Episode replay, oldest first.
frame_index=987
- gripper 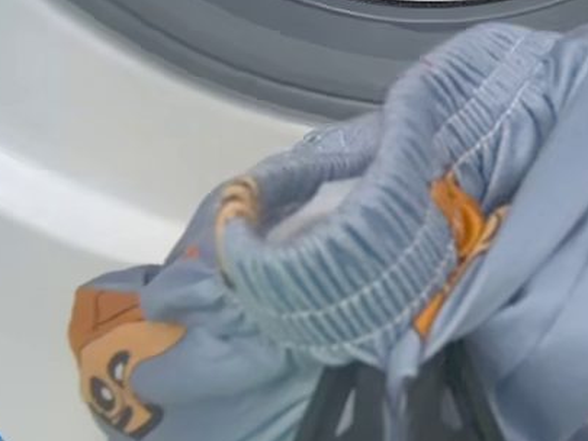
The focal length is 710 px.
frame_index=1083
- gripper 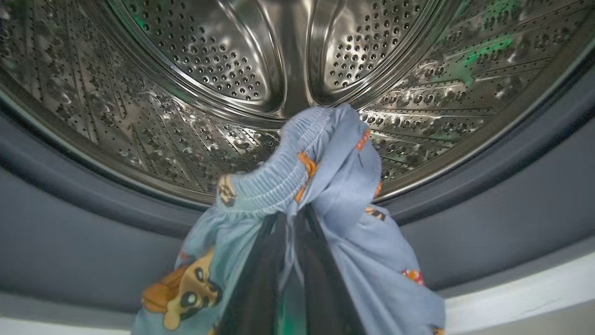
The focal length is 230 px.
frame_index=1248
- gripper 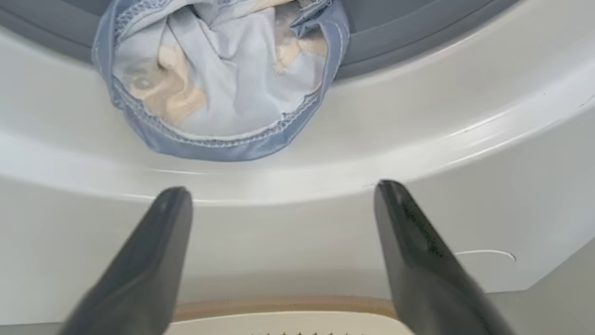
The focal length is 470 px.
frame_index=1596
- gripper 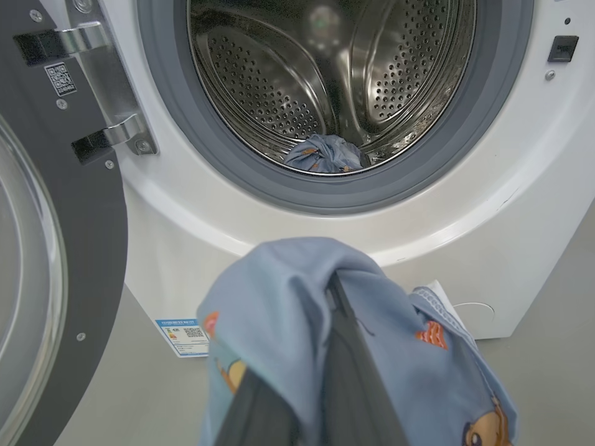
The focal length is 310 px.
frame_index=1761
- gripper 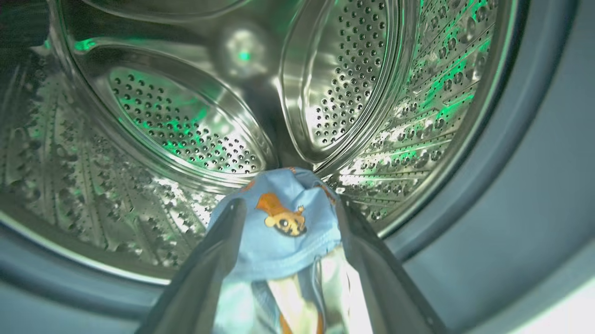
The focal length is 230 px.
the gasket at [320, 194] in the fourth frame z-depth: 33 centimeters.
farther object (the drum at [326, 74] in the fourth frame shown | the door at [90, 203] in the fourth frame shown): The drum.
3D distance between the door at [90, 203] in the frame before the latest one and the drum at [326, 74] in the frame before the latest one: 45 centimeters.
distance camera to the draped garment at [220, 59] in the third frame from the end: 18 centimeters.
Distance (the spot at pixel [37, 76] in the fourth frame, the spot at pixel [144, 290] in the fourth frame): 27 centimeters.
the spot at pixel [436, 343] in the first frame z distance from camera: 9 centimeters.
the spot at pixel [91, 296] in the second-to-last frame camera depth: 25 centimeters.
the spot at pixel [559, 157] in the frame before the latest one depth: 27 centimeters.
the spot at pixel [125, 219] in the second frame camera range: 15 centimeters.
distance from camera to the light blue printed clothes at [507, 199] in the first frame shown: 10 centimeters.
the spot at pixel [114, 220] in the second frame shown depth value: 14 centimeters.
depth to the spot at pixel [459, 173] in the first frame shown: 10 centimeters.
